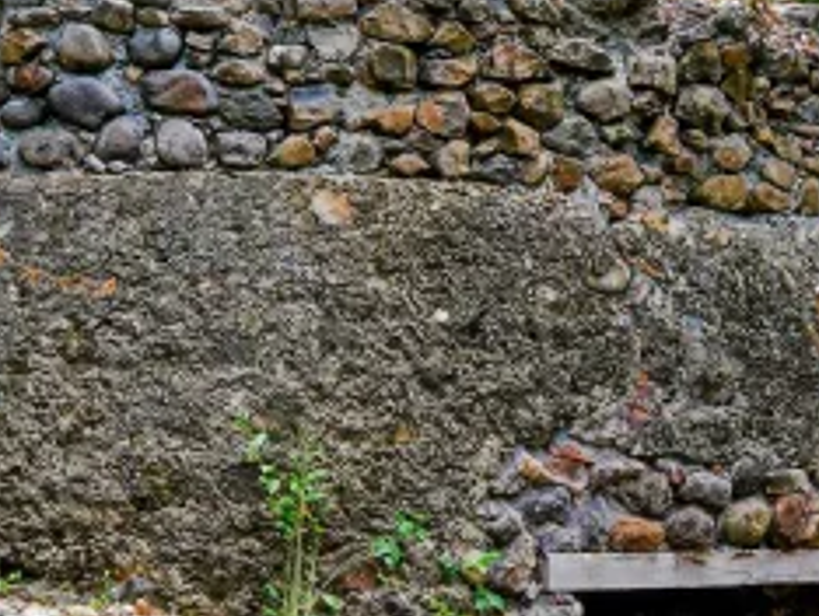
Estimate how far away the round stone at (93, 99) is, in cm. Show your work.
Opposite edges: (47, 102), (129, 102)
Actual size ≈ 28.8 cm
Apparent size = 129 - 47 = 82 px
Focal length ≈ 2370 px
Depth = focal length * actual size / apparent size = 2370 * 28.8 / 82 = 832.4 cm
